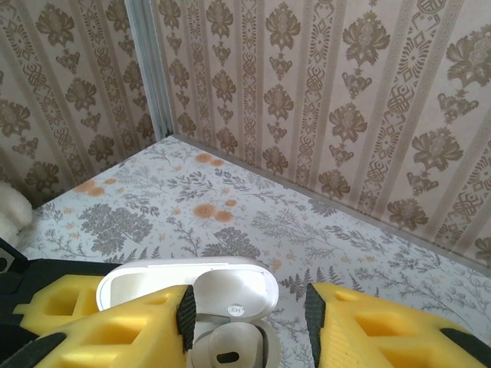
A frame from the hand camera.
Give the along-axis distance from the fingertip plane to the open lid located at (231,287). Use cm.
It's 0.6 cm.
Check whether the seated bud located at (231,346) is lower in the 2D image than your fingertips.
Yes.
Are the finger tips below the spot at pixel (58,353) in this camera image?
No.
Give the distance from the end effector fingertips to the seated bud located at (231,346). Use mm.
20 mm, roughly.
